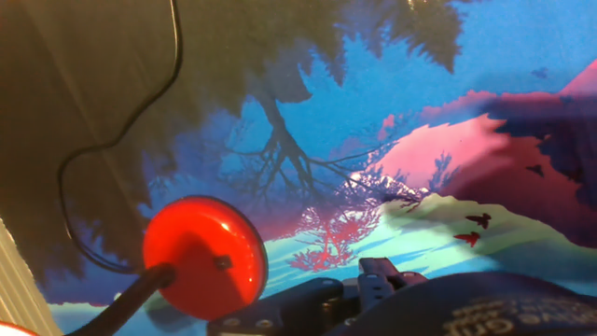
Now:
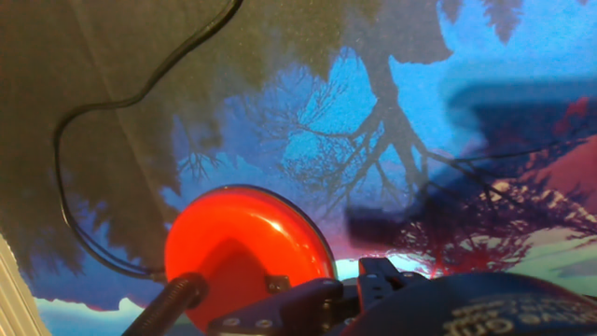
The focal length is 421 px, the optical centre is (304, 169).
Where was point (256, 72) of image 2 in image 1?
[194, 116]
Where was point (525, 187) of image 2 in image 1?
[370, 175]
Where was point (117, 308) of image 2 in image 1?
hidden
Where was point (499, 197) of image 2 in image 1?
[356, 184]
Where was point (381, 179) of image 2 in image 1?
[284, 181]
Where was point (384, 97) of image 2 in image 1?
[277, 125]
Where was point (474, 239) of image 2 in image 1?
[346, 214]
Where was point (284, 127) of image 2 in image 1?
[217, 151]
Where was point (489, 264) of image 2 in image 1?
[359, 230]
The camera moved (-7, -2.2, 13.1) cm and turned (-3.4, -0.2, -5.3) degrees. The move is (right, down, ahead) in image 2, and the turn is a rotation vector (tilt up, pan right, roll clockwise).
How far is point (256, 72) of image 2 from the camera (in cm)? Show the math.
Match in image 1: (194, 116)
Lens distortion: small
Without the rotation = (194, 116) rotated by (3.4, 0.2, 5.3) degrees = (201, 80)
Parallax in x = 201 - 256 = -55 px
Pixels from centre = 201 - 304 = -103 px
Depth = (focal length * move right - pixels from centre * move ahead) / parallax = (421 * (-7) - (-103) * 13.1) / (-55) = (-2947 - (-1349.3)) / (-55) = -1597.7 / (-55) = 29.0 cm
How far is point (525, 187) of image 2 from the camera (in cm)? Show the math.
Match in image 1: (370, 175)
Lens distortion: small
Without the rotation = (370, 175) rotated by (3.4, 0.2, 5.3) degrees = (372, 156)
Parallax in x = 372 - 525 = -153 px
Pixels from centre = 372 - 304 = 68 px
Depth = (focal length * move right - pixels from centre * move ahead) / parallax = (421 * (-7) - 68 * 13.1) / (-153) = (-2947 - 890.8) / (-153) = -3837.8 / (-153) = 25.1 cm
